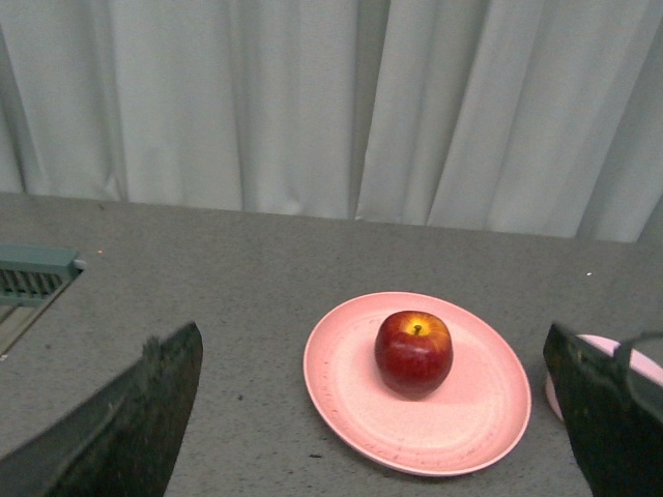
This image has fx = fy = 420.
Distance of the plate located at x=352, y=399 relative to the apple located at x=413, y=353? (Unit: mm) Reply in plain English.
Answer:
The apple located at x=413, y=353 and the plate located at x=352, y=399 are 82 mm apart.
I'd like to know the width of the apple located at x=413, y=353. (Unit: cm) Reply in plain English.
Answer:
A grasp on the apple located at x=413, y=353 requires a jaw opening of about 7 cm.
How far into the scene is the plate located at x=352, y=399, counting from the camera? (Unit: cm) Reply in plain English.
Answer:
The camera is separated from the plate located at x=352, y=399 by 41 cm.
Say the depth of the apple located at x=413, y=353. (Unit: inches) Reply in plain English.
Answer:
The range from the camera to the apple located at x=413, y=353 is 15 in.
